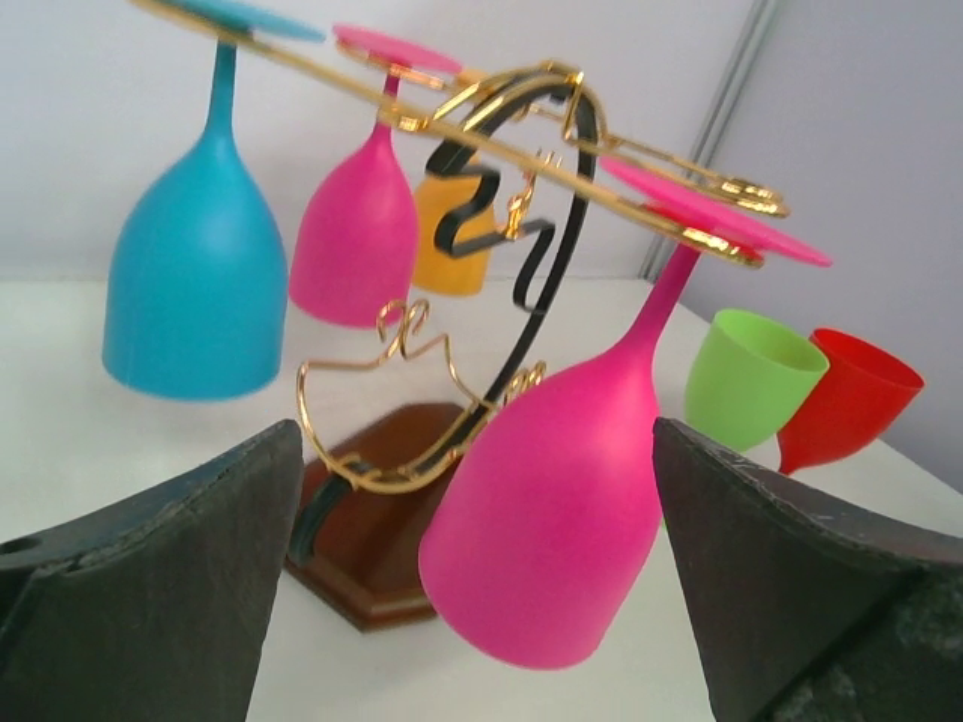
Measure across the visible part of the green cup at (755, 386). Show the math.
True size ≈ 7.5 cm
Endpoints: (697, 357), (798, 407)
Size in pixels = √((798 - 697)² + (407 - 357)²) = 113 px
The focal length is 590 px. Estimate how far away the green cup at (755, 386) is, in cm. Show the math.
Distance from the camera = focal length · true size / size in pixels = 590 · 7.5 / 113 = 39.2 cm
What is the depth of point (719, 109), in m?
0.883
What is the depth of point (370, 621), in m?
0.321
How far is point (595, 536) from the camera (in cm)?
18.6
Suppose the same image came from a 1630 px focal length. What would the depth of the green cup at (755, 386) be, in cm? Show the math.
Distance from the camera = focal length · true size / size in pixels = 1630 · 7.5 / 113 = 108.2 cm
